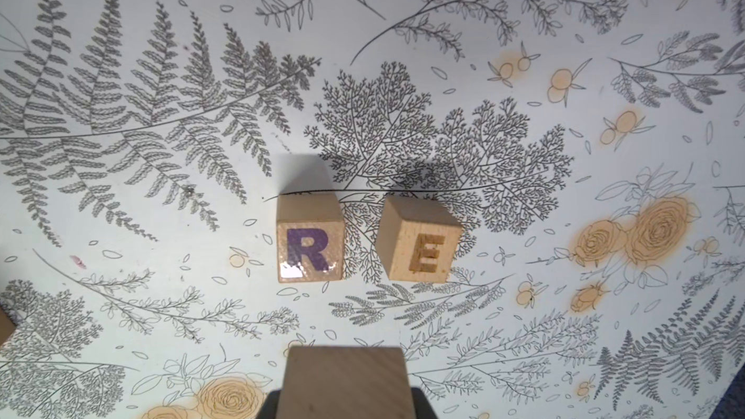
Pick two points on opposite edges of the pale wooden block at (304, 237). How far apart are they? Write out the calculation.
Real size ≈ 2.9 cm
Edge pixels: (276, 238), (344, 236)
Size in the image = √((344 - 276)² + (238 - 236)²) = 68 px
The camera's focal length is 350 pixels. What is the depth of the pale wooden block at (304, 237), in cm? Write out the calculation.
Depth = focal length × real size / size in the image = 350 × 2.9 / 68 = 14.9 cm
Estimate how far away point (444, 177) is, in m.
0.182
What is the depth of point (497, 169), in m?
0.184
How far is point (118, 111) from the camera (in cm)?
14.8
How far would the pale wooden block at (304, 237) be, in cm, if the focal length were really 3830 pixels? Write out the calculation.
Depth = focal length × real size / size in the image = 3830 × 2.9 / 68 = 163.3 cm
